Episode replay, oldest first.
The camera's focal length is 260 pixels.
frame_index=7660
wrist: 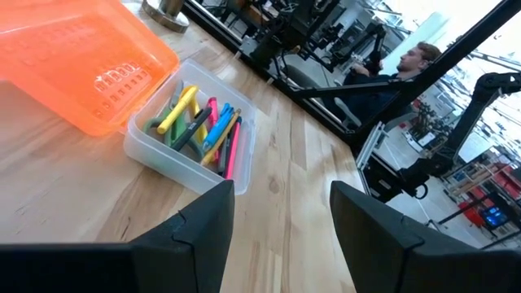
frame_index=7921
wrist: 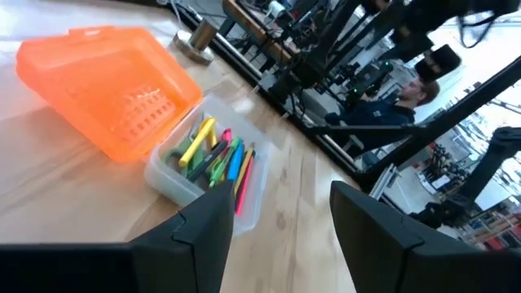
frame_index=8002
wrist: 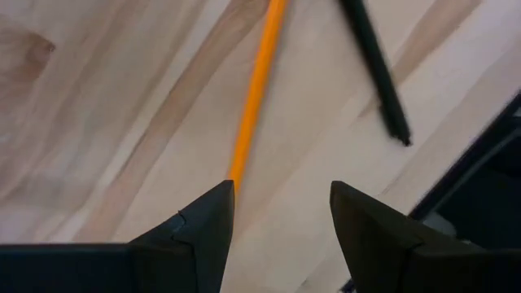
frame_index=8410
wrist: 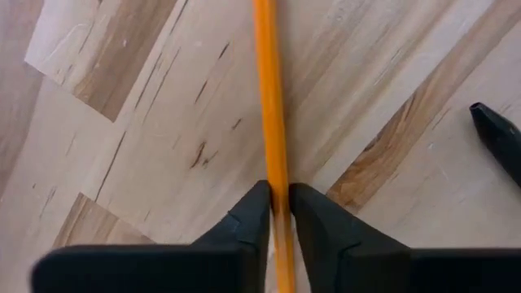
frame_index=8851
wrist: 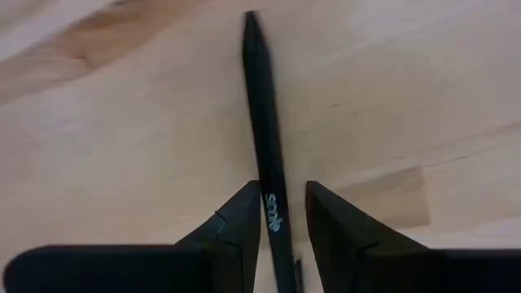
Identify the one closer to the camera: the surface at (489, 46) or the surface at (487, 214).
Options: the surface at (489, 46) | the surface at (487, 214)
the surface at (489, 46)
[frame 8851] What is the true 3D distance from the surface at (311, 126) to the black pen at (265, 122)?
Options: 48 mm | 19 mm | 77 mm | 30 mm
19 mm
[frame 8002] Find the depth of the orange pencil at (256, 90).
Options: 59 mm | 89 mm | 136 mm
136 mm
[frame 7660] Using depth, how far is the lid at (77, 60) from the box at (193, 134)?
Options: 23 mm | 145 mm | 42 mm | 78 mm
145 mm
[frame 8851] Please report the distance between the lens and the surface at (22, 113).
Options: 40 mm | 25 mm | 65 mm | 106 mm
106 mm
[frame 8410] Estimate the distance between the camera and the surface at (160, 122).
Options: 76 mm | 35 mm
76 mm
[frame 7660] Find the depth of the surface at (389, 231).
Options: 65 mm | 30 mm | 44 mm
65 mm
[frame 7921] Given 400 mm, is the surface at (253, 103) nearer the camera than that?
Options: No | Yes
No
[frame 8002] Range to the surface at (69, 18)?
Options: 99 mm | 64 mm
99 mm
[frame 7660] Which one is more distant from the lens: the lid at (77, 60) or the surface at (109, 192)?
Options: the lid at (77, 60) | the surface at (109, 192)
the lid at (77, 60)
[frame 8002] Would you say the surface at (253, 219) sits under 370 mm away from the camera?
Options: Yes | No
Yes
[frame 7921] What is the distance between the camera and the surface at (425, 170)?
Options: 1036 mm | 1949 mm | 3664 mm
3664 mm
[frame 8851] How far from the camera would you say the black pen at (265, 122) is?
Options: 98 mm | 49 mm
98 mm
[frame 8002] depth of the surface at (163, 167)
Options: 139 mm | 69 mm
139 mm
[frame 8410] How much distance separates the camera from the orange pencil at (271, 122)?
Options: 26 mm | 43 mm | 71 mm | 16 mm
71 mm
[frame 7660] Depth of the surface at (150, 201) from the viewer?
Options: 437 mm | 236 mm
236 mm
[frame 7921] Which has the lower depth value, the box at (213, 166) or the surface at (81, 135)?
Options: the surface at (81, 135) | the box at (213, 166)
the surface at (81, 135)
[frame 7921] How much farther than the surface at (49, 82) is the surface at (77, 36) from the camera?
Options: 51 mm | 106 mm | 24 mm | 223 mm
51 mm
